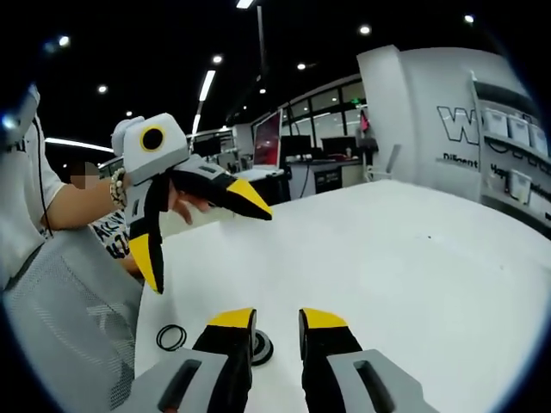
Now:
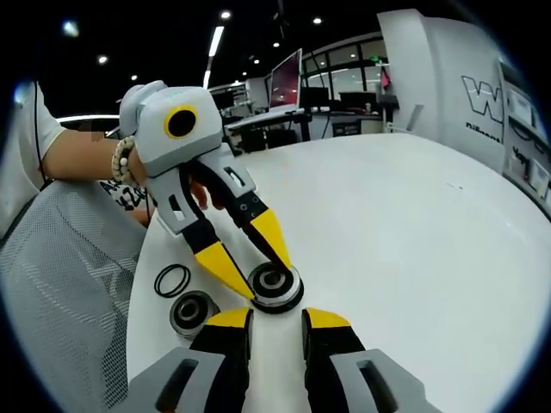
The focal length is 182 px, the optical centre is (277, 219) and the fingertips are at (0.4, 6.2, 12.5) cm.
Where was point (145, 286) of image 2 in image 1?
[148, 340]
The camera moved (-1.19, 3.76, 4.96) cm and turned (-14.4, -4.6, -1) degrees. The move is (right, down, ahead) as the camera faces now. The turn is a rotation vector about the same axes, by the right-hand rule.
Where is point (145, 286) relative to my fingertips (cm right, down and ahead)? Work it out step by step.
Match in image 1: (148, 340)
Lens distortion: too large to triangulate
Depth ≈ 15.7 cm
Right of the camera ≈ -15.0 cm
Down from the camera ≈ 7.7 cm
Offset = (right, down, depth) - fingertips = (-15.0, 7.7, 15.7) - (0.4, 6.2, 12.5) = (-15.4, 1.5, 3.2) cm
Is that point where the fingertips would close? no
